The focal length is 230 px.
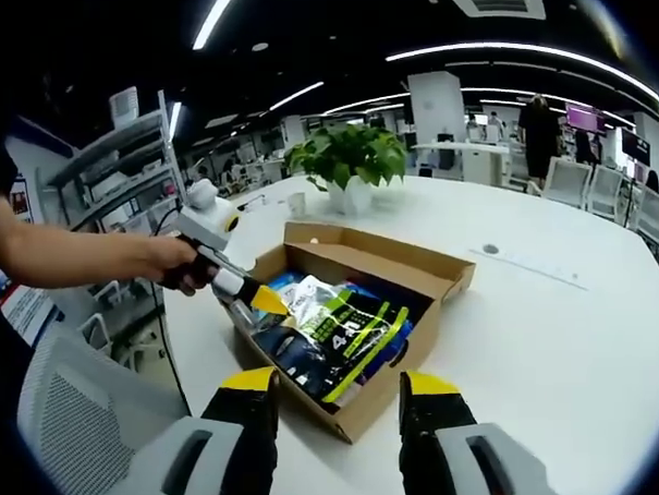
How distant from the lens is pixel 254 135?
5705 mm

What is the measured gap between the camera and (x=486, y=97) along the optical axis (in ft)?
13.55

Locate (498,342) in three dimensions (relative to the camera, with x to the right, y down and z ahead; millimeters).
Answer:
(221, 121, 223)

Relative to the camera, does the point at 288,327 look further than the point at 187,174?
No

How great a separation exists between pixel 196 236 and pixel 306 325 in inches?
6.63

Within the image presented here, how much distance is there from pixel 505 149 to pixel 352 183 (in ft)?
9.33

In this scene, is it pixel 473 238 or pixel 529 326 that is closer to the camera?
pixel 529 326

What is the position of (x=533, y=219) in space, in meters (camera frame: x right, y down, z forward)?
(0.605, -0.097, 0.487)

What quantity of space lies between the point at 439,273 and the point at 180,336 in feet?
1.65

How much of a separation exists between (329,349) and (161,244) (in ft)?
0.77

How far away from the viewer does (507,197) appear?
0.67 meters

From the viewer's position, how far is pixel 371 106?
209.12 inches

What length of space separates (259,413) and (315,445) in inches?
7.17

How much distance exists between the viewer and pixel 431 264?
36.3 cm

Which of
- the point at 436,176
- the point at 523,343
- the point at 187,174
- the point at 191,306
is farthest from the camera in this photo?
the point at 187,174

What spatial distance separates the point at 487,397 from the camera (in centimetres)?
16.6

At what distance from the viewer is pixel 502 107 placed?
157.53 inches

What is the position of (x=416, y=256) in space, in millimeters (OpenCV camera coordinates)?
(152, 15, 384)

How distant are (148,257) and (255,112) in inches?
256.29

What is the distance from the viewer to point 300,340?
224 mm

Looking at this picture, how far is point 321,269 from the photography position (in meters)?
0.35

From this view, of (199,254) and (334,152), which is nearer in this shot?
(199,254)

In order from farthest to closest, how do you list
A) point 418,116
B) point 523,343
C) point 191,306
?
point 418,116
point 191,306
point 523,343
